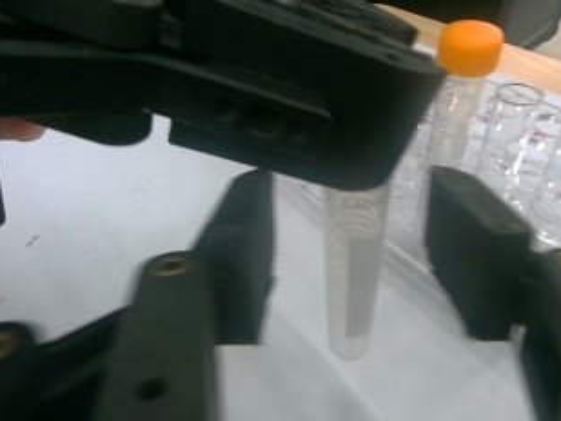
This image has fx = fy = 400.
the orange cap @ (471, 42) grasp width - 2 centimetres
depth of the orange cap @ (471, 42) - 13 centimetres
